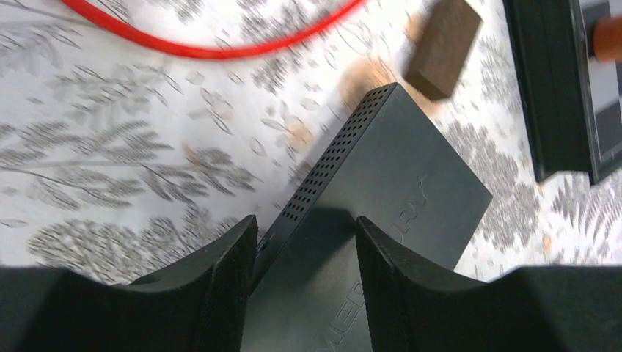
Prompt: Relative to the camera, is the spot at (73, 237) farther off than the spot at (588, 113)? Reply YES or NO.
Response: NO

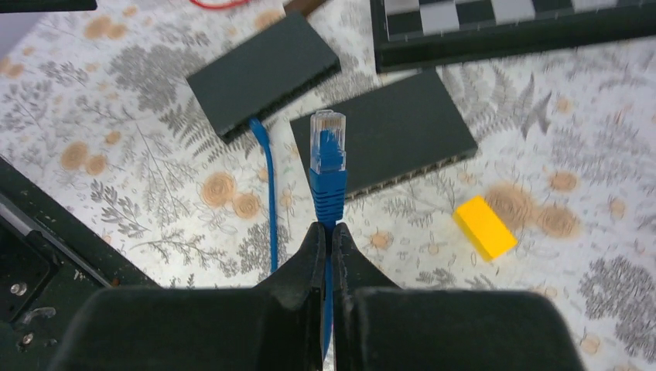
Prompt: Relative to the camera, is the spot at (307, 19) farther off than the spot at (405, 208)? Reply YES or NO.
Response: YES

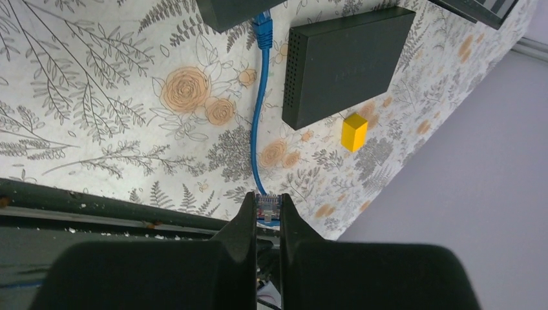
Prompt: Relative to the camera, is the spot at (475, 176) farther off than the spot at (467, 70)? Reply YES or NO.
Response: YES

